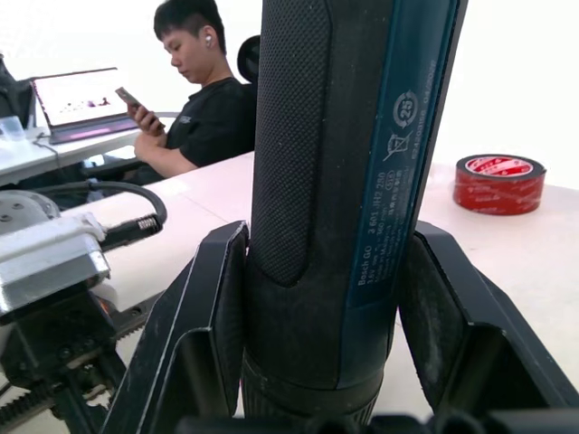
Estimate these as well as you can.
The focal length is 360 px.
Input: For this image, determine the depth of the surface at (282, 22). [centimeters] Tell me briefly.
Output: I'd estimate 6.1 cm.
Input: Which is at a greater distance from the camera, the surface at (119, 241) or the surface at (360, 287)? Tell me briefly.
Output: That would be the surface at (119, 241).
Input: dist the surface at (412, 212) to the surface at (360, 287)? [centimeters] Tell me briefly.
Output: Approximately 1.8 cm.
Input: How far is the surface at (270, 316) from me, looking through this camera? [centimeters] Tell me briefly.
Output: About 7.7 cm from the camera.
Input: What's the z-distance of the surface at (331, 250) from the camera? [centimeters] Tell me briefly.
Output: 6.7 cm, roughly.
